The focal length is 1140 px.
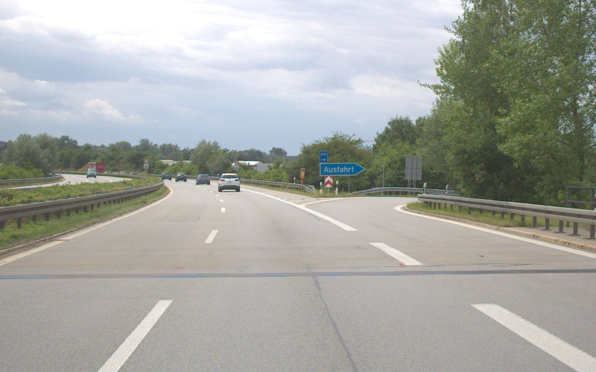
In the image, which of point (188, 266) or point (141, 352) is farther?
point (188, 266)

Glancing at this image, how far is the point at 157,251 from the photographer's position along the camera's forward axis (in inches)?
946

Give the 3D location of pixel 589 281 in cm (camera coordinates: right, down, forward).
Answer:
(425, 138, 1668)

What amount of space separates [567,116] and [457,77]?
826 cm

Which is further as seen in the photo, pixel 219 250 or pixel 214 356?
pixel 219 250

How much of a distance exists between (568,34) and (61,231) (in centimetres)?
2001

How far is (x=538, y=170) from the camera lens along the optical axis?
4689 cm

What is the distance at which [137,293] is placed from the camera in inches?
608

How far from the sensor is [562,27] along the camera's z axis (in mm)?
37690

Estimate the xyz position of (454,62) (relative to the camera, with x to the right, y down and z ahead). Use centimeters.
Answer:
(714, -560, 5212)

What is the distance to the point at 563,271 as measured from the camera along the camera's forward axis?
60.4 feet

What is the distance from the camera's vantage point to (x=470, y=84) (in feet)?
158

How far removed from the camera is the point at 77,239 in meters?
28.0

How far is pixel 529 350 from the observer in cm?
1016

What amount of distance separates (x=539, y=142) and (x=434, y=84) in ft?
36.8

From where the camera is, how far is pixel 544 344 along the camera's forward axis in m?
10.5

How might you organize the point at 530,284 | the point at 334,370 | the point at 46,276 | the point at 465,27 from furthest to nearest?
the point at 465,27
the point at 46,276
the point at 530,284
the point at 334,370

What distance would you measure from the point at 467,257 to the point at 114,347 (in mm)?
11918

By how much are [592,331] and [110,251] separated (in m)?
14.6

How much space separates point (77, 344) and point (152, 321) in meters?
1.67

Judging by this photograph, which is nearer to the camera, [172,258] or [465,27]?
[172,258]

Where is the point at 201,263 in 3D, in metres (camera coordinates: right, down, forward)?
(-1.75, 1.39, 20.70)

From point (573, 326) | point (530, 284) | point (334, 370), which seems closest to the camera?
point (334, 370)
